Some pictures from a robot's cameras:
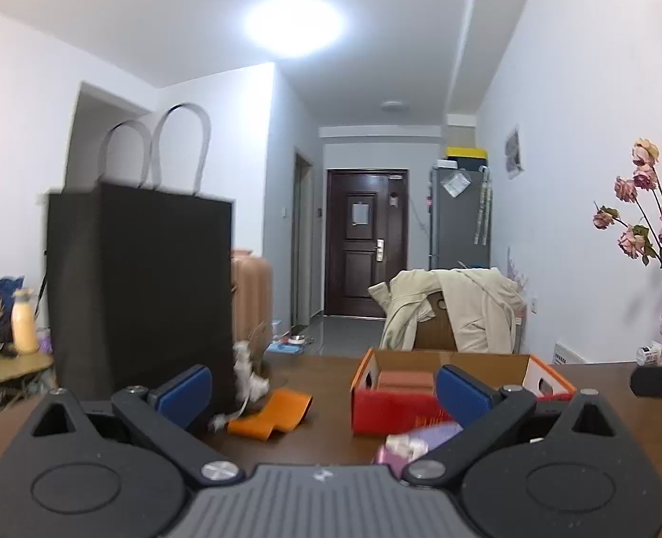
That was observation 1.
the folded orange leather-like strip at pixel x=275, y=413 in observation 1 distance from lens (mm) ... 509
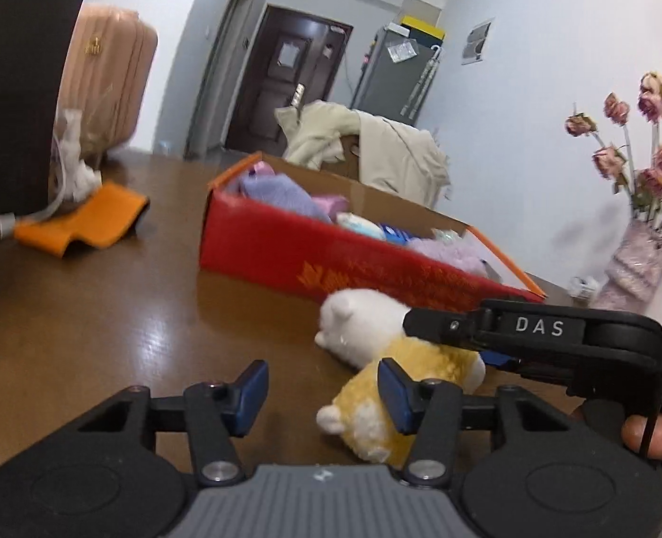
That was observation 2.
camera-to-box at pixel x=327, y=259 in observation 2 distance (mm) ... 284
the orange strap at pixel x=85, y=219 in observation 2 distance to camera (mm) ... 276
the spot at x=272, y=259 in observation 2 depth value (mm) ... 284
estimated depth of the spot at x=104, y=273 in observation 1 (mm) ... 286
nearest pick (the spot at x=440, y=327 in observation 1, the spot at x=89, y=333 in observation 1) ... spot at x=89, y=333 in observation 1
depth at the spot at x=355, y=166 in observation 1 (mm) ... 4909
